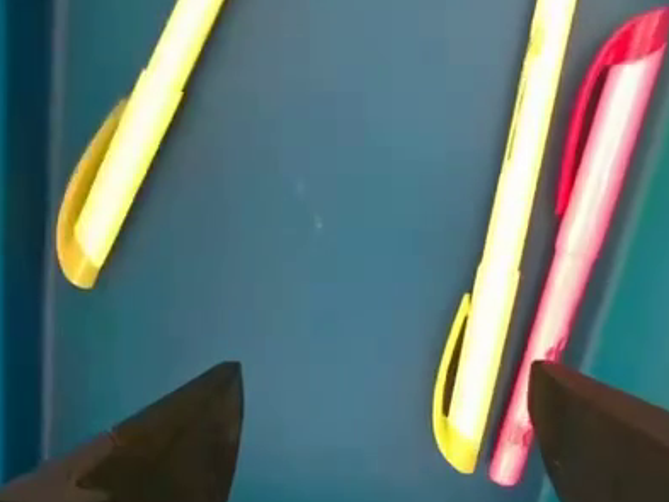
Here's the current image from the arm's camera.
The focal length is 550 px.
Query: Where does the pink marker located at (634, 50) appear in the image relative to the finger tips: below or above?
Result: above
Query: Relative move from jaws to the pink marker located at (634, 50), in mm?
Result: right: 63 mm, up: 66 mm, forward: 53 mm
